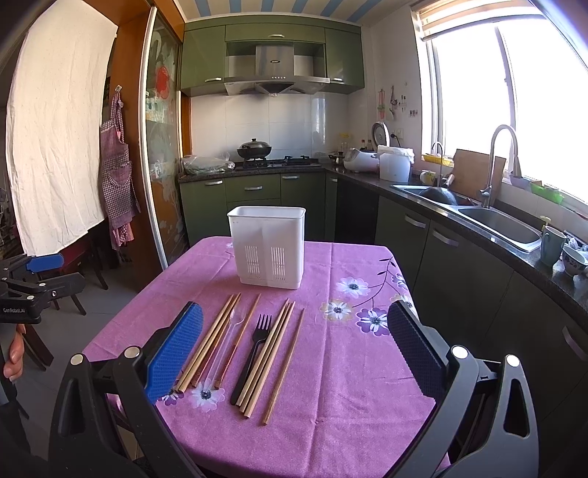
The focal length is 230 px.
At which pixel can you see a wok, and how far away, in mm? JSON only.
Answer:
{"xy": [254, 151], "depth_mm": 1866}

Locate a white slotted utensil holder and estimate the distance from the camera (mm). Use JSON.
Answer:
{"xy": [268, 246], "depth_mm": 422}

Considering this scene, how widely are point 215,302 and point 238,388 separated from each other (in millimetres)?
201

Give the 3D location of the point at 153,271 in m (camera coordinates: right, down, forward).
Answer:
(-0.995, 0.210, 1.393)

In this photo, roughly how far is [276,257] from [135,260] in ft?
4.790

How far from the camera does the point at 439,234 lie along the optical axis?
26.47 inches

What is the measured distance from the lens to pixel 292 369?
28.3cm

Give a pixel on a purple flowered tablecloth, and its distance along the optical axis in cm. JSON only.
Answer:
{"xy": [349, 386], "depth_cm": 25.0}

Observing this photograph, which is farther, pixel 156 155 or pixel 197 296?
pixel 156 155

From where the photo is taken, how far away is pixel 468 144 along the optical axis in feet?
3.406

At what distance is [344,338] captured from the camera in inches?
13.06

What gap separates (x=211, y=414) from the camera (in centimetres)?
20.9

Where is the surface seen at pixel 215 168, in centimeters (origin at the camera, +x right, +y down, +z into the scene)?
(-66.8, -64.5, 181.5)

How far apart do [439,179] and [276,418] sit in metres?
1.382

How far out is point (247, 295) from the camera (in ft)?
1.450

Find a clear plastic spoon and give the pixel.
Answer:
[231,327]

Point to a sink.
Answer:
(496, 221)

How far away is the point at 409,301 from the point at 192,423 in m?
0.426

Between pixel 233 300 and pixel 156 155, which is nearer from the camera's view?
pixel 233 300

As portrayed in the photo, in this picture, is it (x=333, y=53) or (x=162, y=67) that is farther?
(x=333, y=53)

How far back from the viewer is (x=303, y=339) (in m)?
0.335

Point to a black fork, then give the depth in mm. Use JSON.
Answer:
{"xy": [257, 342], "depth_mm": 326}

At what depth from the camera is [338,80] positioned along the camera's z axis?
5.541 feet
